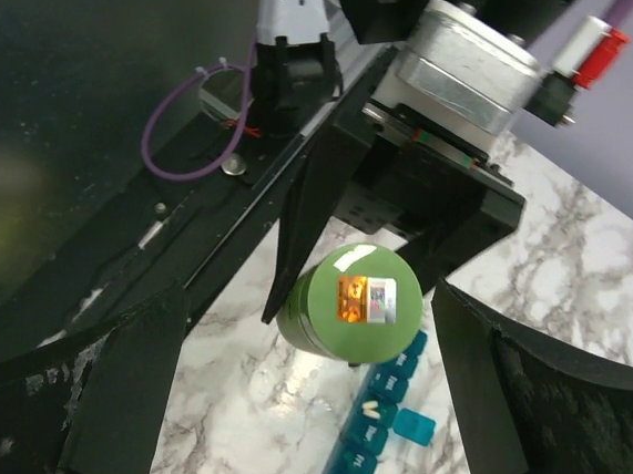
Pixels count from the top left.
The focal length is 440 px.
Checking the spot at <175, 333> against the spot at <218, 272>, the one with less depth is the spot at <175, 333>.
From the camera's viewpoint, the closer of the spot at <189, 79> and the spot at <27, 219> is the spot at <27, 219>.
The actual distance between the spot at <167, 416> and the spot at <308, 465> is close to 0.149 m.
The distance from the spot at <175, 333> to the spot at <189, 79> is 0.501 m.
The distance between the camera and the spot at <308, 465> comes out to 0.437 m.
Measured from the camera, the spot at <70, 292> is 0.440 m away.
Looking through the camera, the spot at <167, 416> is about 0.423 m away.
